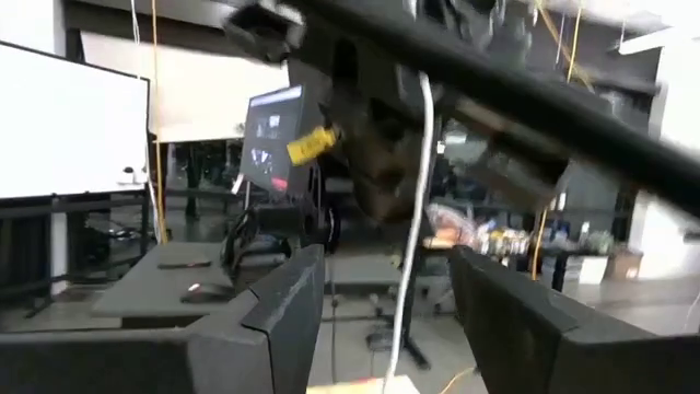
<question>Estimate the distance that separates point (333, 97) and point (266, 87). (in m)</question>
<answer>About 3.29 metres.</answer>
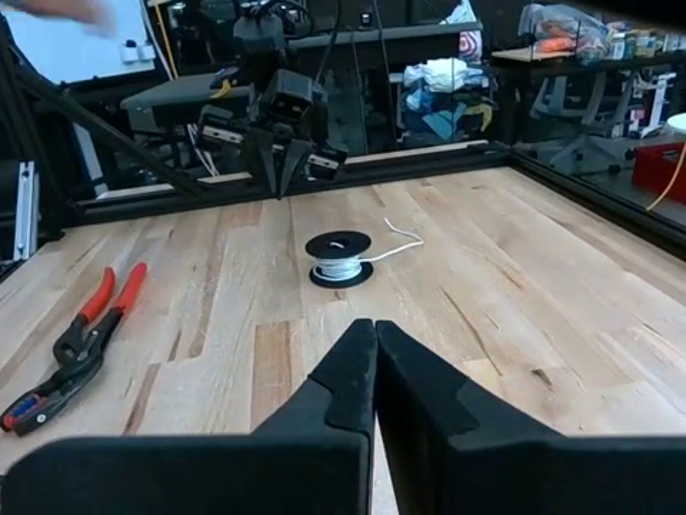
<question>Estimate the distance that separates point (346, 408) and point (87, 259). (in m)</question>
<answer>About 0.63 metres.</answer>
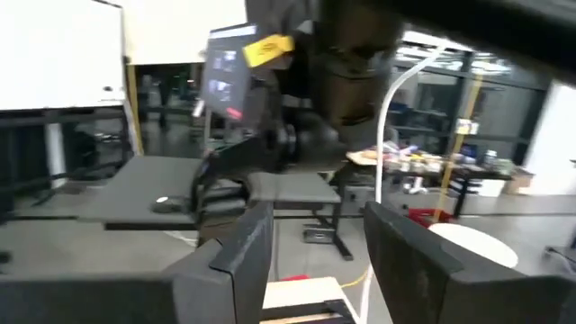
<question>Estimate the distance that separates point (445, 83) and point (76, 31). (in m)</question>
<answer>About 4.15 metres.</answer>
